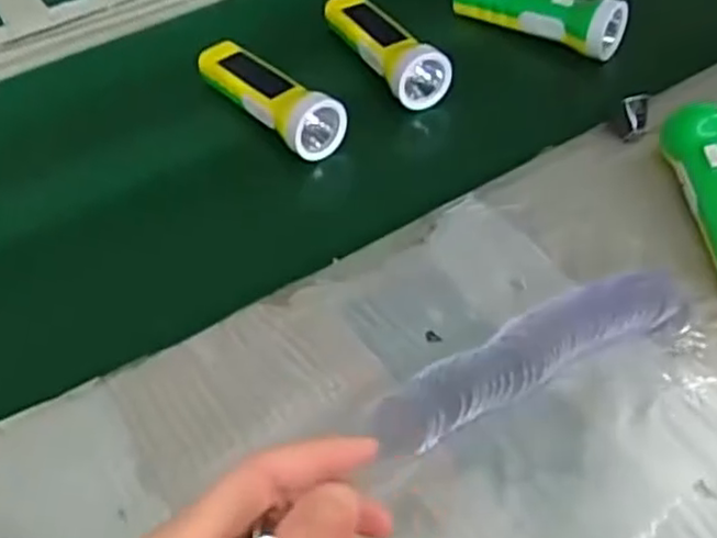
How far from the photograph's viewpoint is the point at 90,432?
454 mm

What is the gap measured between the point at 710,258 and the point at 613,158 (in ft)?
0.400

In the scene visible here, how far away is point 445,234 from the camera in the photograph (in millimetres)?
557

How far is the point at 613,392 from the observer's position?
0.453 m

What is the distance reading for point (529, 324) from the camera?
0.481 metres

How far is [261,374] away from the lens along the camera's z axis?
47.3 cm

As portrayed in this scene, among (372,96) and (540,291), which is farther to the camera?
(372,96)

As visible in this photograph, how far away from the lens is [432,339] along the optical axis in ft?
1.617

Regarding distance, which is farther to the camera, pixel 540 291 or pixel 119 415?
pixel 540 291

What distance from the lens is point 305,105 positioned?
1.993ft

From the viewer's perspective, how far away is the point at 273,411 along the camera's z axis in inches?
17.85

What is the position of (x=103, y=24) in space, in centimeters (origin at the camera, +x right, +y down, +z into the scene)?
(-27.1, -26.0, 78.6)

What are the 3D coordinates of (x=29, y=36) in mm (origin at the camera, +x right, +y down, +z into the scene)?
(-350, -246, 783)

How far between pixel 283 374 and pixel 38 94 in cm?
45.9

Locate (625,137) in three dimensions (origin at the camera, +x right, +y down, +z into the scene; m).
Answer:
(0.220, -0.108, 0.607)

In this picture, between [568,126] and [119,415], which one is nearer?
[119,415]

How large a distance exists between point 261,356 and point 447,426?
0.423ft

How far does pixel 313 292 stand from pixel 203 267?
0.111 metres

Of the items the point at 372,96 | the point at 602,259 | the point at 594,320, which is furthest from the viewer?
the point at 372,96

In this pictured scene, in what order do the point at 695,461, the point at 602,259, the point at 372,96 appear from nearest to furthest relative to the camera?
the point at 695,461 → the point at 602,259 → the point at 372,96

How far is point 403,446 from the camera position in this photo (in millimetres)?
438

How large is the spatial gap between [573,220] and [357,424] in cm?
23.8

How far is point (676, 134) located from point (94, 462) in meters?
0.473
